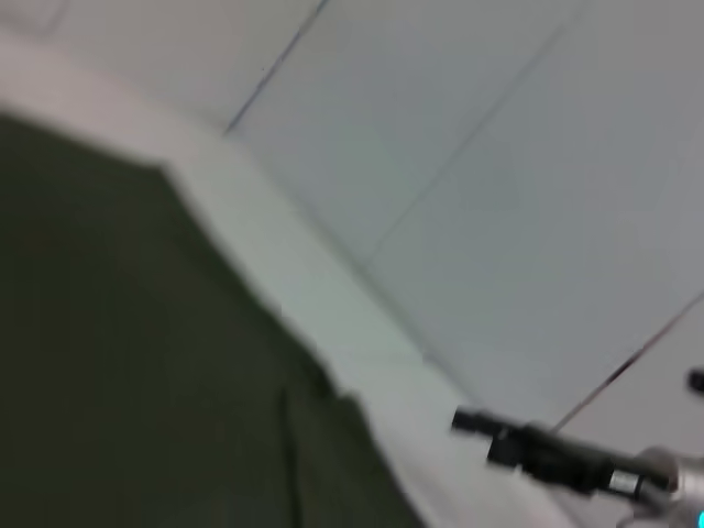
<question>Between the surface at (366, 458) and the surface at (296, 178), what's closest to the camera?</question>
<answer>The surface at (366, 458).</answer>
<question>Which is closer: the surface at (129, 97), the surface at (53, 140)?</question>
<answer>The surface at (53, 140).</answer>
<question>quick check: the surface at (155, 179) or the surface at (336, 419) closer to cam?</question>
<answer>The surface at (336, 419).</answer>
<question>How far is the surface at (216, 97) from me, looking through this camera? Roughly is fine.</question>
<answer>112 cm.</answer>
